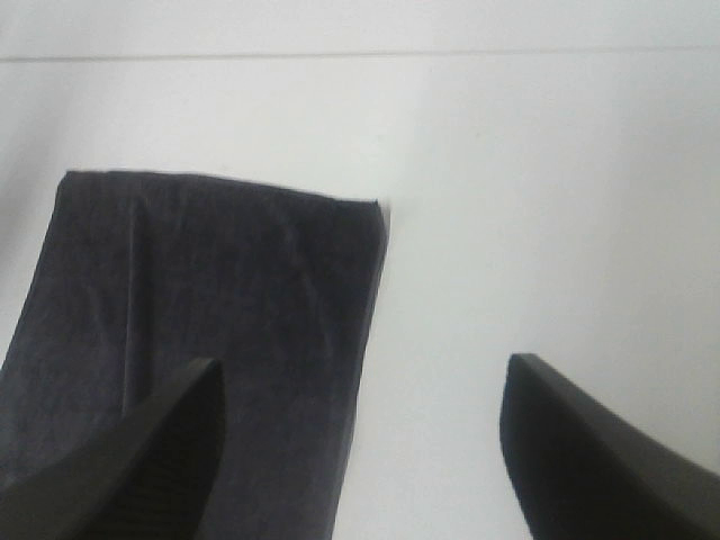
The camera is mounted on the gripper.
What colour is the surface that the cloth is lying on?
White or very pale grey
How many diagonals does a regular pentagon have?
A regular pentagon has five diagonals.
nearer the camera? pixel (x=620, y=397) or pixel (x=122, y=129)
pixel (x=620, y=397)
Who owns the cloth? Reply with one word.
Unknown
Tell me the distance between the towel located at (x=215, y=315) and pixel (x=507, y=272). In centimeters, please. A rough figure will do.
23 cm
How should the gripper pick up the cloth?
Pinch it gently at a corner or edge and lift slowly so that it doesn't bunch up or slip.
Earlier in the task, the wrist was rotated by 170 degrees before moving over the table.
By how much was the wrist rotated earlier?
The wrist was rotated by 170 degrees.
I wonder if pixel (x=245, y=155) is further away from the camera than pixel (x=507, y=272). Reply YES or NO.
YES
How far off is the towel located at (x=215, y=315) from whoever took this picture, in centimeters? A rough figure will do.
45 cm
